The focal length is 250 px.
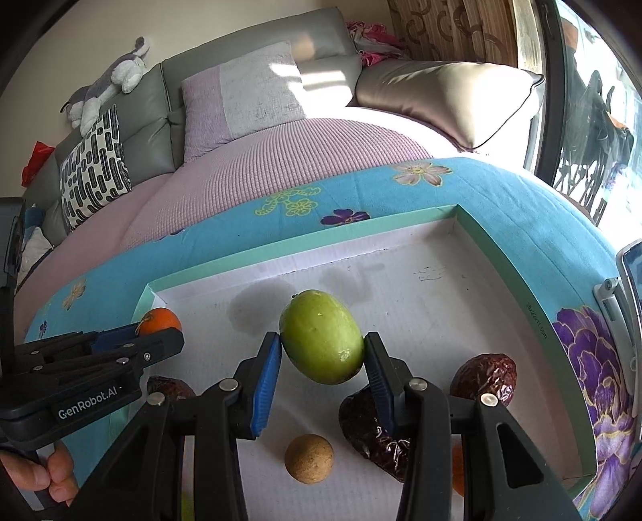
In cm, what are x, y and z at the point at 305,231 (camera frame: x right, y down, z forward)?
(-1.4, -4.3, 24.0)

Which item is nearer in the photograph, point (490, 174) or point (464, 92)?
point (490, 174)

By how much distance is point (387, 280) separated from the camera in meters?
0.18

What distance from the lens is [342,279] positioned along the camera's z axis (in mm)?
188

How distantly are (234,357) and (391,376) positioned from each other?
120 millimetres

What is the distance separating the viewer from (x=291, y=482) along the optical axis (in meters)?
0.10

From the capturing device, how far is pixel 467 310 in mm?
147

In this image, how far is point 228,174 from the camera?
0.40 meters

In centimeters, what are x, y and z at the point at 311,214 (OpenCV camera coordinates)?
(-0.9, -6.6, 26.0)

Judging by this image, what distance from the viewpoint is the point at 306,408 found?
0.423 feet

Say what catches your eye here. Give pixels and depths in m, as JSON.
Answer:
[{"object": "longan", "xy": [309, 458], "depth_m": 0.091}, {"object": "tray", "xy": [515, 278], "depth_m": 0.127}, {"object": "green fruit", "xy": [321, 336], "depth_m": 0.106}]

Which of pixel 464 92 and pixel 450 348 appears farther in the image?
pixel 464 92

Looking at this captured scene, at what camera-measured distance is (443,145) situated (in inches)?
14.32

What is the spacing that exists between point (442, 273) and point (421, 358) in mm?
72

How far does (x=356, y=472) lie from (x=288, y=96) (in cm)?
74.9

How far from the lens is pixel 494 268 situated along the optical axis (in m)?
0.15

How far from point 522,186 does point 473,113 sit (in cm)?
20.6

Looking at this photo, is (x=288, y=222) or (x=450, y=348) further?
(x=288, y=222)
